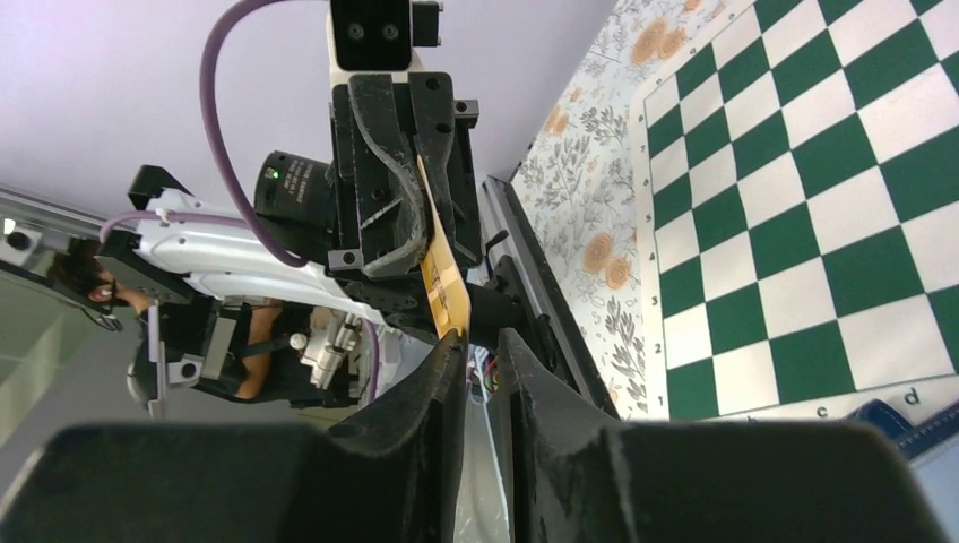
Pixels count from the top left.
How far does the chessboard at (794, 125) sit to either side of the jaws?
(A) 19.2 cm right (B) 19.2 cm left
(A)
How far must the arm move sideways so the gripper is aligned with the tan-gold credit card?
1.2 cm left
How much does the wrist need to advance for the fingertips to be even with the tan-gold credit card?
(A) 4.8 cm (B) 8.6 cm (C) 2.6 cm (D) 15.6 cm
(C)
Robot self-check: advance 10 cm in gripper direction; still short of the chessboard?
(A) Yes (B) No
(A)
